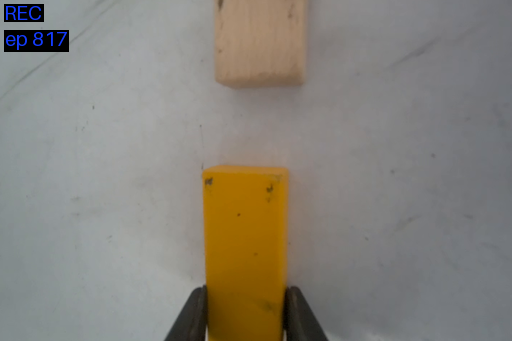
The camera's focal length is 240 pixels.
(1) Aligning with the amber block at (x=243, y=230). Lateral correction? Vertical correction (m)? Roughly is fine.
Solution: left: 0.00, up: 0.03
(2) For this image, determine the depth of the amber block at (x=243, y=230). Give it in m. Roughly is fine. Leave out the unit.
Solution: 0.08
